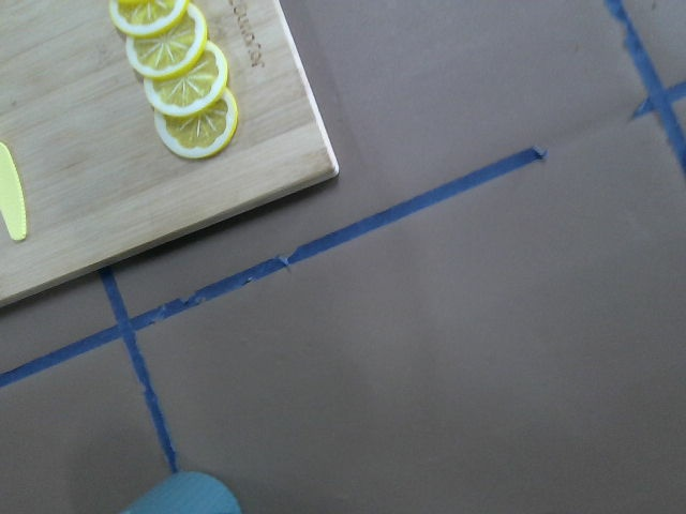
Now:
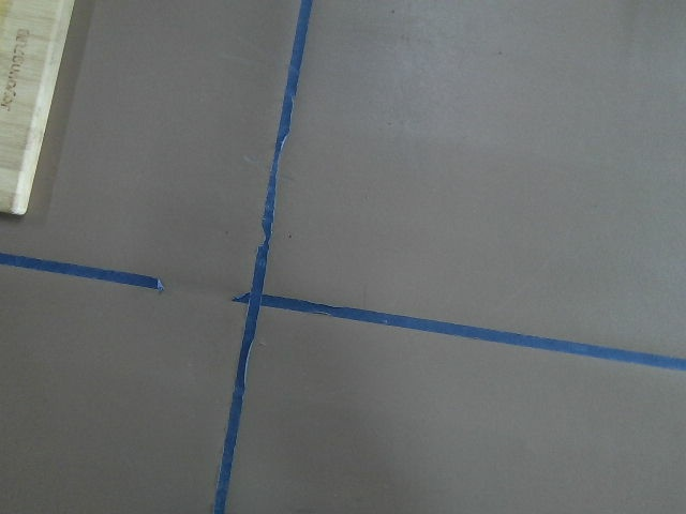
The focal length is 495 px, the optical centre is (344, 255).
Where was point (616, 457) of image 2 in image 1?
out of view
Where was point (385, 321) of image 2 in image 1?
out of view
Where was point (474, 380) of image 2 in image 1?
out of view
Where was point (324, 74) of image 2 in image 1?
out of view
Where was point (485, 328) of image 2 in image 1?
out of view
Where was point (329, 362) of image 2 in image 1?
out of view
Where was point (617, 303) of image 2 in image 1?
out of view
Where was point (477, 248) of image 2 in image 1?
out of view
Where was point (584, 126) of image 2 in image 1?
out of view
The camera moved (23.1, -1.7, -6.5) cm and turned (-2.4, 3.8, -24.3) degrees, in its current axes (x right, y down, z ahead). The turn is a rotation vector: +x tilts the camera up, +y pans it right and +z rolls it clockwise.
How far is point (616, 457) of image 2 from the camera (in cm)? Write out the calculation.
Same point in image 1: out of view, so can't triangulate
Estimated depth ≈ 41.7 cm
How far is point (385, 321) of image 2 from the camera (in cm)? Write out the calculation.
Same point in image 1: out of view, so can't triangulate
Estimated depth ≈ 42.3 cm
